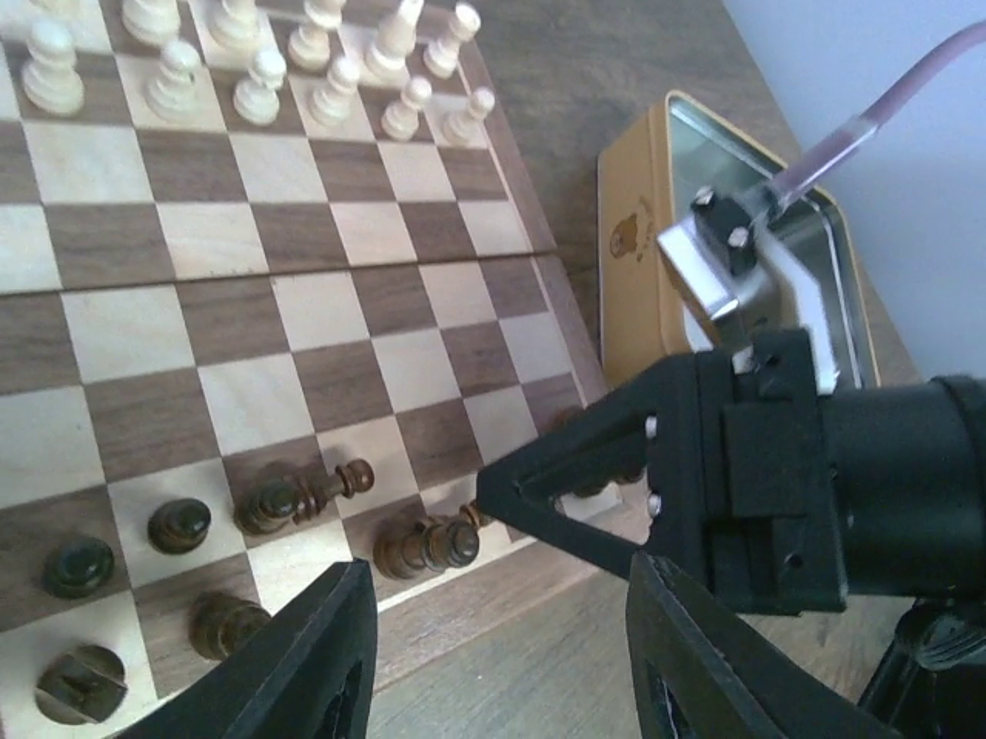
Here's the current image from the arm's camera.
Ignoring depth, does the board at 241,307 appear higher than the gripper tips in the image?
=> Yes.
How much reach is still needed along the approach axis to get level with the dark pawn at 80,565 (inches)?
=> 1.7 in.
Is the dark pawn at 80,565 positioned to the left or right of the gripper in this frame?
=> Left.
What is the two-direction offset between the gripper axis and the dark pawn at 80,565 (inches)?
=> 4.1 in to the left, then 1.4 in down.
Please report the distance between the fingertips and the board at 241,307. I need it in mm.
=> 151 mm.
